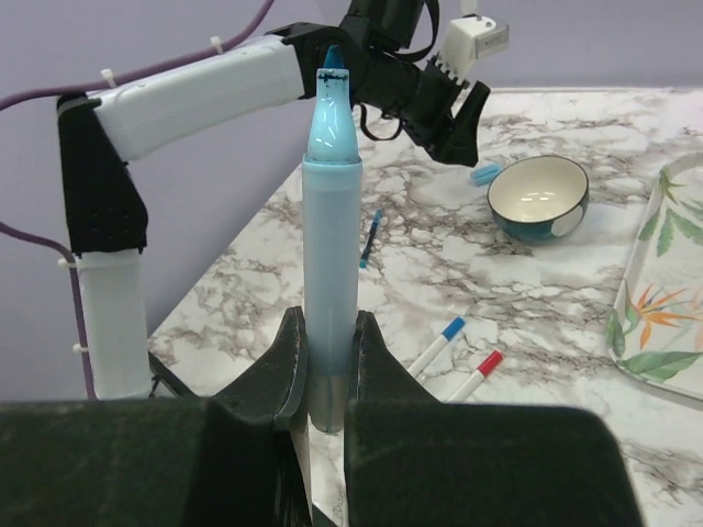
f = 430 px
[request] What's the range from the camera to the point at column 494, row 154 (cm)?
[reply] It's 67.5 cm away.
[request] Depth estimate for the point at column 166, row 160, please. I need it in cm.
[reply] Maybe 75.7 cm.
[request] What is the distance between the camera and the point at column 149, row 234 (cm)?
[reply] It's 77.0 cm away.
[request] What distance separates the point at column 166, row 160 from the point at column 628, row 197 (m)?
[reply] Around 0.715 m, point to point.
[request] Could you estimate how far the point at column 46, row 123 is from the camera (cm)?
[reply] 62.4 cm or so.
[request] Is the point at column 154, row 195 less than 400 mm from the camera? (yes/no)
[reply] no
